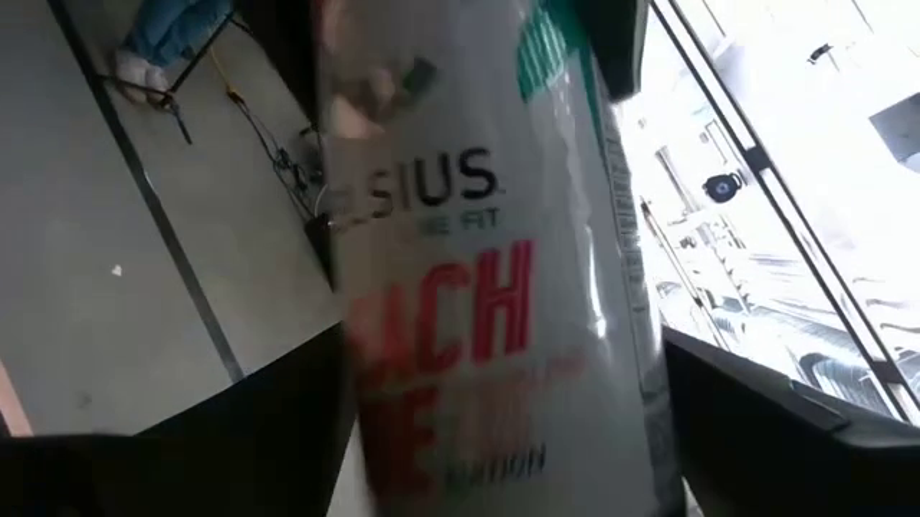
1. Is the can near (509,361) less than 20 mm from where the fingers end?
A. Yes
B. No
B.
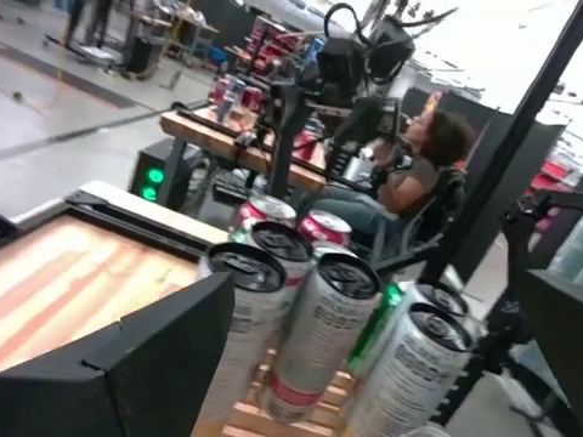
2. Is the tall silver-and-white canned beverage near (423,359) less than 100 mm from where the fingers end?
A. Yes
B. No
B.
